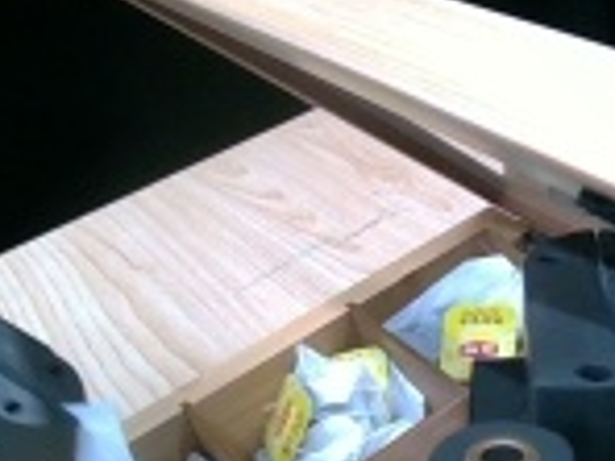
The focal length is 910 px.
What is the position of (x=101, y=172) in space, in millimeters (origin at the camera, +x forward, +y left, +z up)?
(1104, 223, 65)

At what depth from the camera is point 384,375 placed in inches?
13.05

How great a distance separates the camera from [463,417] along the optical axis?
294 millimetres

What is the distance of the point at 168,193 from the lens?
62.0cm

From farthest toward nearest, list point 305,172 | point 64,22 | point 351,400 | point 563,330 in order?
1. point 64,22
2. point 305,172
3. point 351,400
4. point 563,330

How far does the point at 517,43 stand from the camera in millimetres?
80

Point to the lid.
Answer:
(475, 72)

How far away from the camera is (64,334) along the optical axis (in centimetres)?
51.7

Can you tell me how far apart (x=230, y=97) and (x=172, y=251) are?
2.053ft

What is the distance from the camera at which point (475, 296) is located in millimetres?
345

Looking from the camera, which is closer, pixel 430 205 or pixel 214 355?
pixel 214 355

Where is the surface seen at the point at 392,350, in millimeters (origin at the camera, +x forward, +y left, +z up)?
(333, -32, -44)

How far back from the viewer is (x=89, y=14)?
103.2cm

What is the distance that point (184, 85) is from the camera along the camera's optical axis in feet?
3.679

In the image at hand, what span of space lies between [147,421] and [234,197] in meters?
0.279

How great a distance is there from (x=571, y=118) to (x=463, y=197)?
0.462 m

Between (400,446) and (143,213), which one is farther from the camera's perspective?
(143,213)

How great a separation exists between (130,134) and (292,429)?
83.0cm
